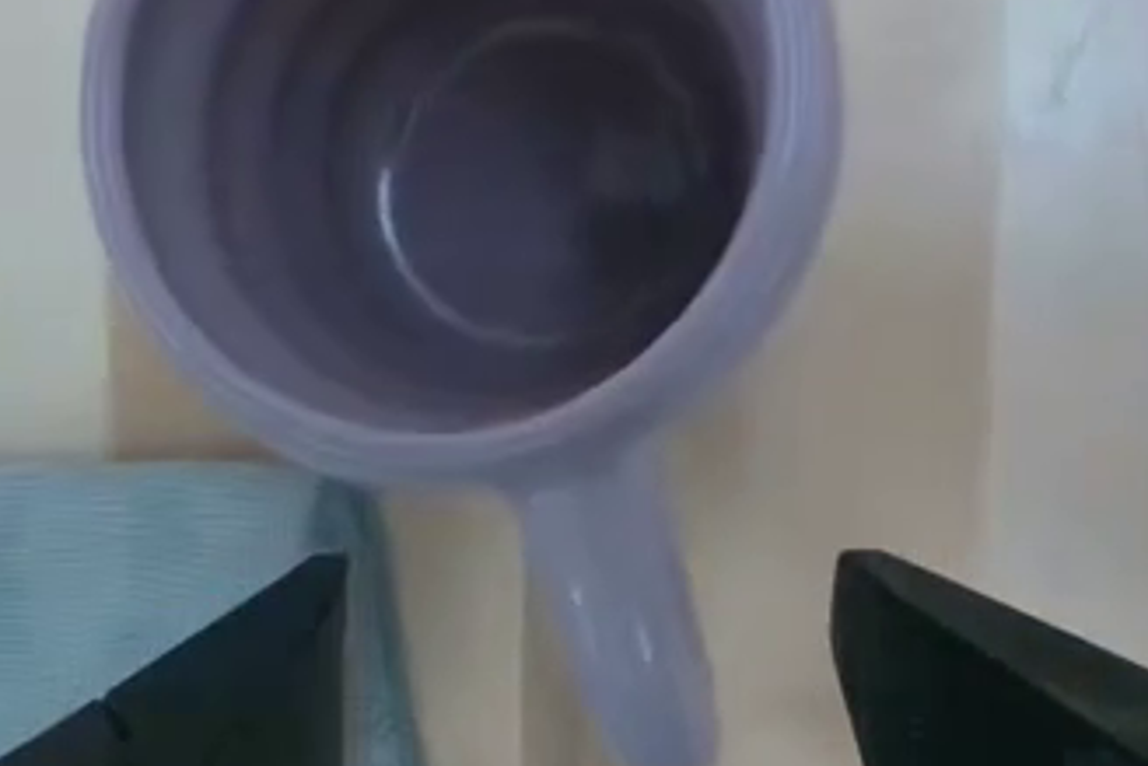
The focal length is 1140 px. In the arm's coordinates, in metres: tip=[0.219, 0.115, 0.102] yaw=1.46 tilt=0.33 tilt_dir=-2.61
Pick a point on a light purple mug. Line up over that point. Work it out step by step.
Light purple mug: pixel (463, 71)
Where the gripper would land: (615, 546)
Offset right in the picture ≈ -0.038 m
Offset up in the picture ≈ 0.070 m
Picture right, in the arm's axes = (cos(yaw), sin(yaw)) = (cos(1.46), sin(1.46)) = (0.111, 0.994)
Picture up, in the arm's axes = (-sin(yaw), cos(yaw)) = (-0.994, 0.111)
Move = offset right × picture right + offset up × picture up = -0.038 × (0.111, 0.994) + 0.070 × (-0.994, 0.111) = (-0.074, -0.030) m
Goal = tip + move = (0.219, 0.115) + (-0.074, -0.030) = (0.145, 0.085) m
Length of the move = √((-0.074)² + (-0.030)²) = 0.080 m
Already lined up (within 0.02 m)? 0.080 ≥ 0.02, so no
